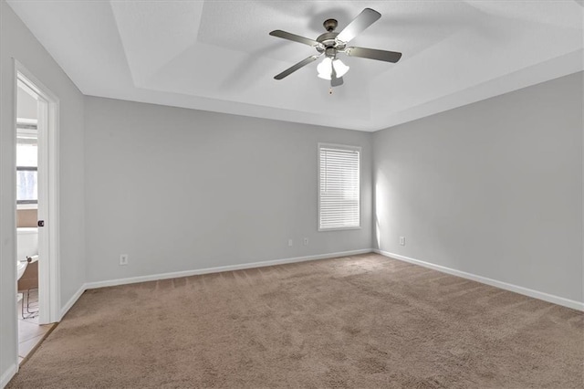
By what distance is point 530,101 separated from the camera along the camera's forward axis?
3.50m

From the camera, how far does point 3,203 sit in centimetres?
193

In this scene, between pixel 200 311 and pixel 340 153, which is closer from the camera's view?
pixel 200 311

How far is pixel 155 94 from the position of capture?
371 centimetres

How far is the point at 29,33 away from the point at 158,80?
1.28 meters

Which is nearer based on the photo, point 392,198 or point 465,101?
point 465,101

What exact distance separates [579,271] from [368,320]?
97.9 inches

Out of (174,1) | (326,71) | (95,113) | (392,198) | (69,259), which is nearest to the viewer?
(174,1)

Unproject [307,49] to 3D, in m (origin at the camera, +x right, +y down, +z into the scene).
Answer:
(0.19, -1.69, 3.26)

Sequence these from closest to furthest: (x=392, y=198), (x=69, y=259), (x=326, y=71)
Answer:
(x=326, y=71) < (x=69, y=259) < (x=392, y=198)

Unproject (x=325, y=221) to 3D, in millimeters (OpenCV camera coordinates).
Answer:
(649, 525, 5434)

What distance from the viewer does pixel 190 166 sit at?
4.28m

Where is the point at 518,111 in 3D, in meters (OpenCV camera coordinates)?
(2.93, -1.07, 3.60)

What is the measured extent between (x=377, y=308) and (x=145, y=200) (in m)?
3.42

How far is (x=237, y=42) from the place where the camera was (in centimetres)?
307

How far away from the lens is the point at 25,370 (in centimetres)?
206

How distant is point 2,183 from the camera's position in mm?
1923

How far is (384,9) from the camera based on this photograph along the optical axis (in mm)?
2578

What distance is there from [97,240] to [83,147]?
1.25 m

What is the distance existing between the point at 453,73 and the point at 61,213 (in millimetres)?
4738

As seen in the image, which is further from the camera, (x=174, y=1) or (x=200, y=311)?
(x=200, y=311)

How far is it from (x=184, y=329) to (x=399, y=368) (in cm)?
192

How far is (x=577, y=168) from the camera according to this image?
3.12 m
